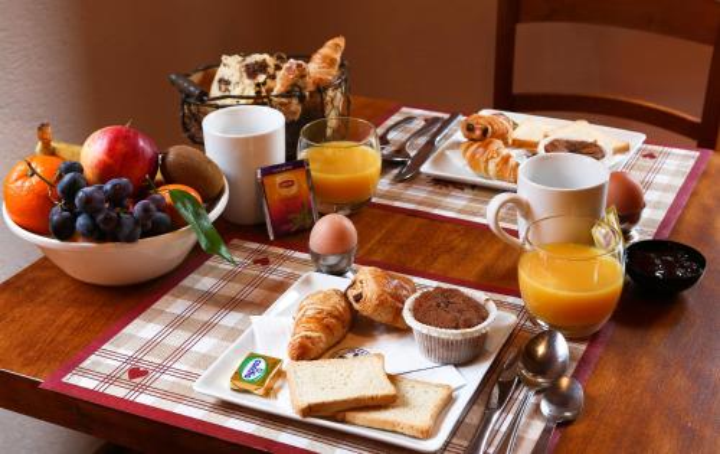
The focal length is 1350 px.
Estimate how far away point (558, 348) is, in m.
1.111
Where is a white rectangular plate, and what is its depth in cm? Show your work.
Pixel: (461, 170)
Opposite edges: (421, 167), (642, 136)
Size in pixels = sqrt((642 - 421)^2 + (167 - 136)^2) = 223 px
Physical size ≈ 23.9 cm
Depth = focal length * physical size / size in pixels = 1350 * 23.9 / 223 = 144.7 cm
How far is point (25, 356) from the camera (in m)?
1.142
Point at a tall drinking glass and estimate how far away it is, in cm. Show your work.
Pixel: (570, 273)
Opposite edges: (568, 215), (575, 336)
Size in pixels = sqrt((575 - 568)^2 + (336 - 215)^2) = 121 px
Physical size ≈ 10.2 cm
Depth = focal length * physical size / size in pixels = 1350 * 10.2 / 121 = 113.8 cm
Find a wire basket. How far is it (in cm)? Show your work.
Pixel: (281, 101)
Opposite edges: (180, 101), (349, 105)
Size in pixels = sqrt((349 - 180)^2 + (105 - 101)^2) = 169 px
Physical size ≈ 17.6 cm
Depth = focal length * physical size / size in pixels = 1350 * 17.6 / 169 = 140.6 cm
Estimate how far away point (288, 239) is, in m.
1.314
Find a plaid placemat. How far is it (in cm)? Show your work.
Pixel: (474, 199)
Opposite edges: (379, 185), (693, 185)
Size in pixels = 693 - 379 = 314 px
Physical size ≈ 32.5 cm
Depth = focal length * physical size / size in pixels = 1350 * 32.5 / 314 = 139.7 cm
